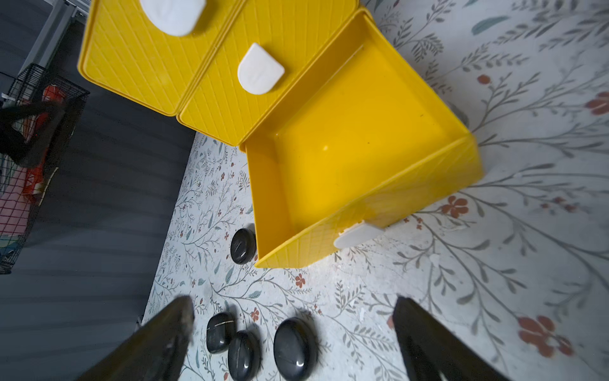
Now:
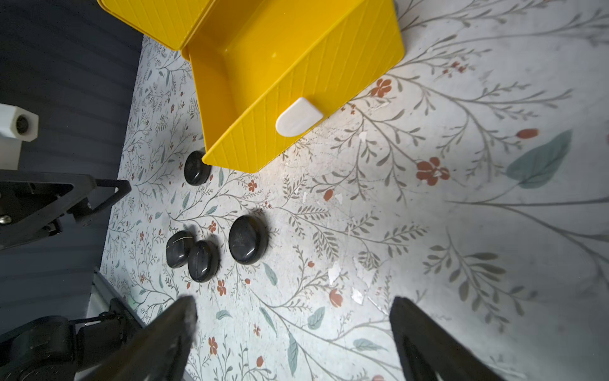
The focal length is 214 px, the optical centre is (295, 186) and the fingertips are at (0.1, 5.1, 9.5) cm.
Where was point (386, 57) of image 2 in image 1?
[463, 181]
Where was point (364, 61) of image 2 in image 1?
[437, 187]
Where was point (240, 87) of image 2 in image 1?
[290, 173]
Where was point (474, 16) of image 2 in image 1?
[578, 146]
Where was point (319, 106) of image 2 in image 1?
[381, 223]
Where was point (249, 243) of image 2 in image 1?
[296, 358]
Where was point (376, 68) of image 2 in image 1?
[449, 188]
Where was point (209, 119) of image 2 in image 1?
[261, 217]
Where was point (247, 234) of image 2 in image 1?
[295, 347]
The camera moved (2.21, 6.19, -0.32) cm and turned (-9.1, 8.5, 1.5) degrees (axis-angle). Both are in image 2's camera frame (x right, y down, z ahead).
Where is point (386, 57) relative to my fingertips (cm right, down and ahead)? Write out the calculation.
Match in image 1: (463, 181)
Lens distortion: small, but non-square pixels can throw off triangulation
Estimated depth ≈ 16.4 cm
Right of the camera ≈ 7.1 cm
Down from the camera ≈ -9.2 cm
From the fingertips = (right, down, depth) − fingertips = (7.1, -9.2, 16.4) − (0.1, 5.1, 9.5) = (7.0, -14.3, 6.9) cm
Would closing now pinch that exact spot? no
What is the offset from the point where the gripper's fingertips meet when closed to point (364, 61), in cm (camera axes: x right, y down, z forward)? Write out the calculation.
Match in image 1: (437, 187)
Lens distortion: small, but non-square pixels can throw off triangulation
Estimated depth ≈ 16.1 cm
Right of the camera ≈ 5.3 cm
Down from the camera ≈ -8.8 cm
From the fingertips = (right, down, depth) − fingertips = (5.3, -8.8, 16.1) − (0.1, 5.1, 9.5) = (5.2, -13.9, 6.6) cm
Would closing now pinch that exact spot? no
